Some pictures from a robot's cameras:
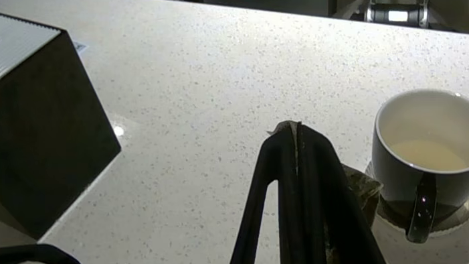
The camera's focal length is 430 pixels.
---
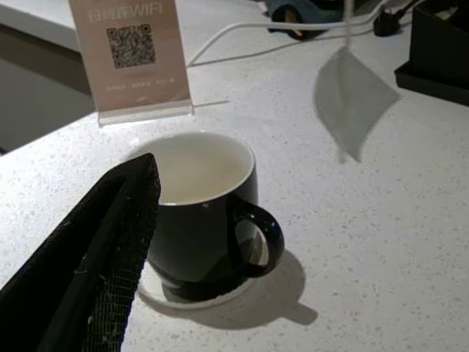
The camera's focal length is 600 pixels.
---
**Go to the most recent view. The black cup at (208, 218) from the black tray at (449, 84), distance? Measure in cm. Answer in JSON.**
{"result_cm": 37.7}

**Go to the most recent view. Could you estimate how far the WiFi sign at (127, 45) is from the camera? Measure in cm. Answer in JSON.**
{"result_cm": 62.9}

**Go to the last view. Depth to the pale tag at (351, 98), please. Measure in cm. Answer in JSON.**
{"result_cm": 65.9}

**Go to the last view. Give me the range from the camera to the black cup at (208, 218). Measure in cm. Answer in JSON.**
{"result_cm": 38.0}

